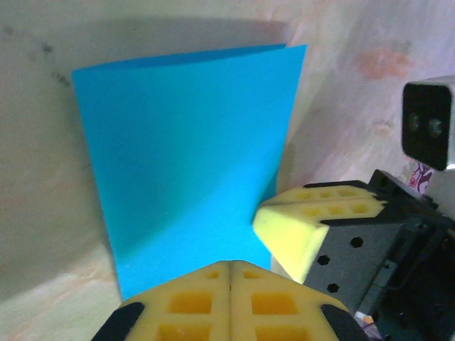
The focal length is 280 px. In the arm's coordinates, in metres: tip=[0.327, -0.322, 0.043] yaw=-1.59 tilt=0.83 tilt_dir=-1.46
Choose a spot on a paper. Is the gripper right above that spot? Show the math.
Paper: at (185, 129)
Going straight down, the gripper lands at: (180, 224)
Error right in the image ≈ 0.003 m
Error up in the image ≈ 0.039 m
Image right, in the arm's axes = (cos(yaw), sin(yaw)) = (cos(-1.59), sin(-1.59)) = (-0.019, -1.000)
Image up, in the arm's axes = (-sin(yaw), cos(yaw)) = (1.000, -0.019)
Move = error right * image right + error up * image up = 0.003 * (-0.019, -1.000) + 0.039 * (1.000, -0.019) = (0.039, -0.004) m
New position = tip + move = (0.327, -0.322) + (0.039, -0.004) = (0.366, -0.326) m
Distance to move = sqrt(0.039^2 + (-0.004)^2) = 0.039 m
Lined up (within 0.02 m)? 0.039 >= 0.02, so no
